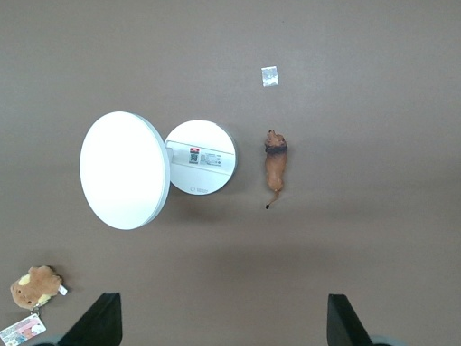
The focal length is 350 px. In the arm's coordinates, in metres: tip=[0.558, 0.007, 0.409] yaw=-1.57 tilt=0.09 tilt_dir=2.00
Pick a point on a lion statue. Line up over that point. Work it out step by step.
Lion statue: pixel (274, 167)
Where the gripper would land: (262, 175)
Gap right in the image ≈ 0.021 m
Gap up in the image ≈ 0.020 m
Image right, in the arm's axes = (cos(yaw), sin(yaw)) = (cos(-1.57), sin(-1.57)) = (0.001, -1.000)
Image up, in the arm's axes = (-sin(yaw), cos(yaw)) = (1.000, 0.001)
Move = gap right × image right + gap up × image up = 0.021 × (0.001, -1.000) + 0.020 × (1.000, 0.001) = (0.020, -0.021) m
New position = tip + move = (0.558, 0.007) + (0.020, -0.021) = (0.578, -0.014) m
Distance to move = √(0.020² + (-0.021)²) = 0.029 m
Lined up before moving (within 0.02 m)? 0.029 ≥ 0.02, so no
